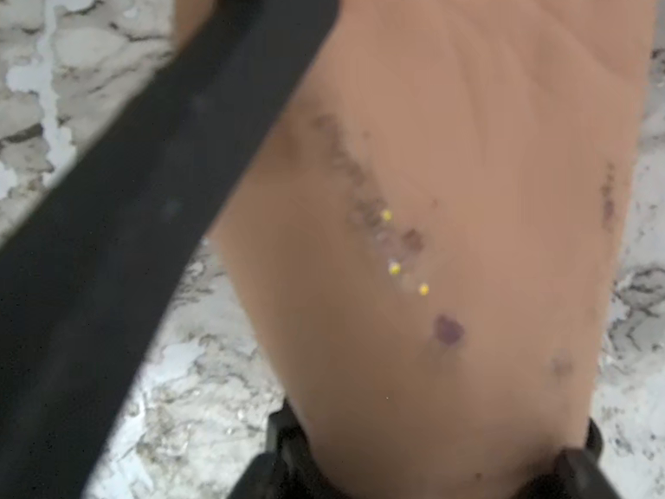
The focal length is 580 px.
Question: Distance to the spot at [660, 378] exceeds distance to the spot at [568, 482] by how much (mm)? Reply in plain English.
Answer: The range offset of the spot at [660, 378] beyond the spot at [568, 482] is 57mm.

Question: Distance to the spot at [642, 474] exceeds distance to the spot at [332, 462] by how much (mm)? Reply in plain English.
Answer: The range offset of the spot at [642, 474] beyond the spot at [332, 462] is 55mm.

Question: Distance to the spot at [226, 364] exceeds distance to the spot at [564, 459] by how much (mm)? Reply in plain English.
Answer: The range offset of the spot at [226, 364] beyond the spot at [564, 459] is 57mm.

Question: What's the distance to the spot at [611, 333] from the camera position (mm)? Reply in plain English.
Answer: In this image, the depth of the spot at [611, 333] is roughly 132mm.

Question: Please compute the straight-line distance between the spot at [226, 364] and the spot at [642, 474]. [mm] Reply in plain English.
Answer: The spot at [226, 364] and the spot at [642, 474] sit about 102mm from each other.

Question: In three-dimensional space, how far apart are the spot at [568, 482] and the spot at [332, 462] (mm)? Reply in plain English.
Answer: The actual distance between the spot at [568, 482] and the spot at [332, 462] is close to 32mm.

